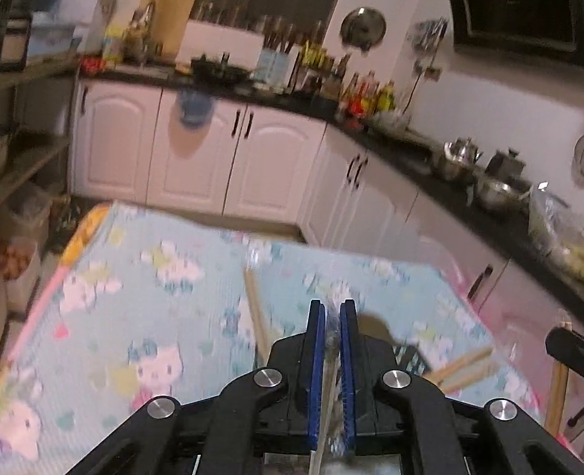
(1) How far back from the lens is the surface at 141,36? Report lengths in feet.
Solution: 4.8
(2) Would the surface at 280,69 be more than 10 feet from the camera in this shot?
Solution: Nope.
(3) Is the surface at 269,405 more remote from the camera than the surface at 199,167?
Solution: Nope.
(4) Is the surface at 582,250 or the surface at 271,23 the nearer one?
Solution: surface at 582,250
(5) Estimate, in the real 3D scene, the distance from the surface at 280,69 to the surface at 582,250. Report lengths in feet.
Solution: 6.1
